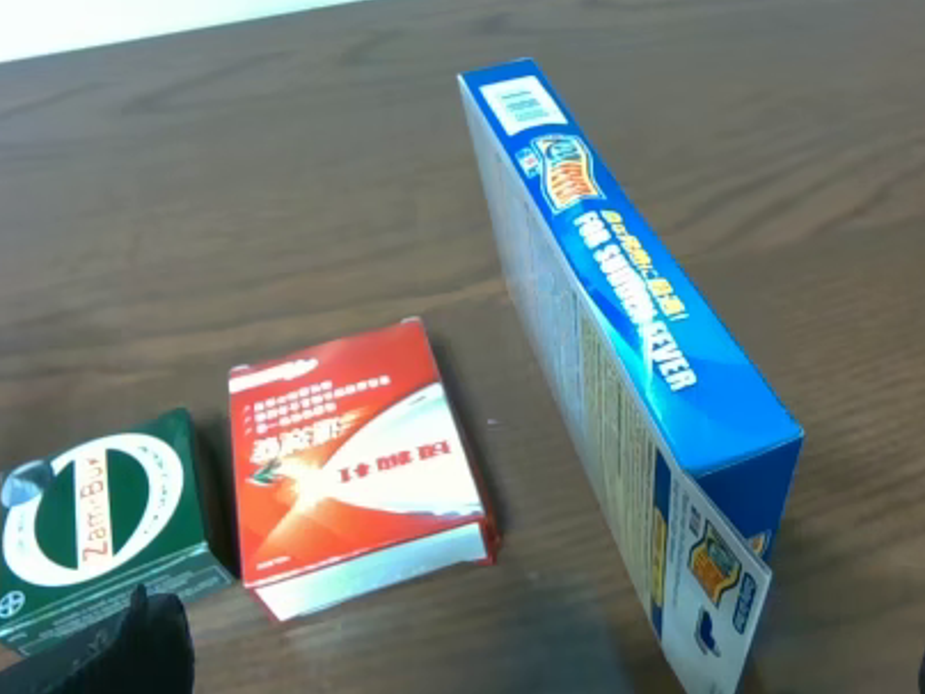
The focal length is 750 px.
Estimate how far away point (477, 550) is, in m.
0.233
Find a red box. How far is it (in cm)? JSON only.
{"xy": [360, 505], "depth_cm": 22.3}
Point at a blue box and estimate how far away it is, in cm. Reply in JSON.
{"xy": [685, 434], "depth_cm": 14.3}
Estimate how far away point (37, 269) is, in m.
0.354
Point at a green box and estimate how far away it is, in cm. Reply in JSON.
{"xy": [111, 530], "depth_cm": 22.6}
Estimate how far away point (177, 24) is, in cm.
51.5
